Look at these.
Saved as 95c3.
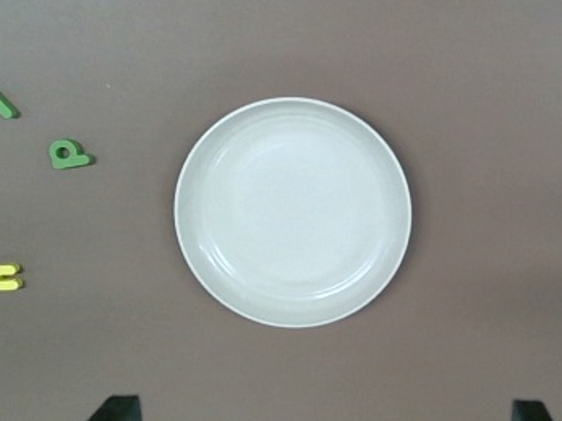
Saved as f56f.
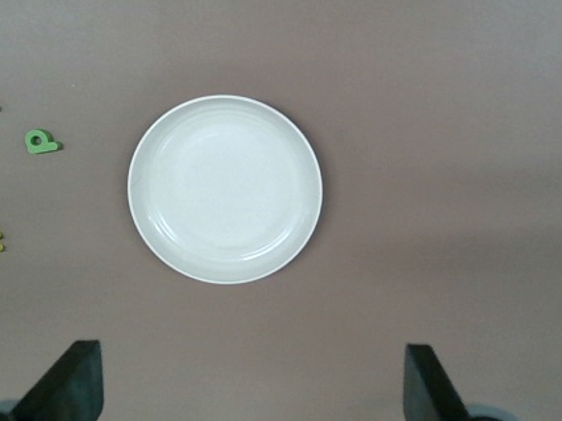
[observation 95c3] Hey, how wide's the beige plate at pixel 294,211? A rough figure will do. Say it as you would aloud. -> two hundred millimetres
